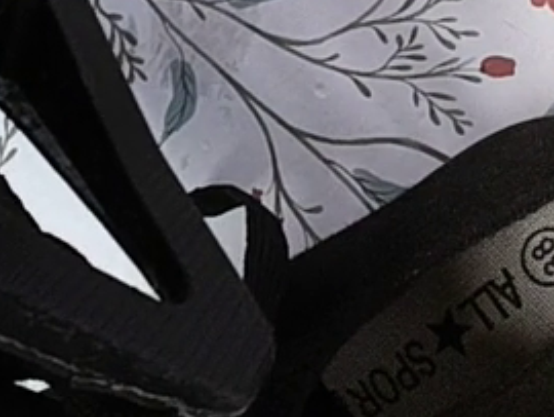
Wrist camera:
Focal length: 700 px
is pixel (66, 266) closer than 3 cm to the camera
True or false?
false
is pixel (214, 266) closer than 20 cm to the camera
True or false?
true
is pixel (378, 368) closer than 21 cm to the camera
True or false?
true
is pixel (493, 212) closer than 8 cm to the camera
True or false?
false
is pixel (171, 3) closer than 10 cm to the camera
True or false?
false
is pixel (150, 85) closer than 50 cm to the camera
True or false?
true
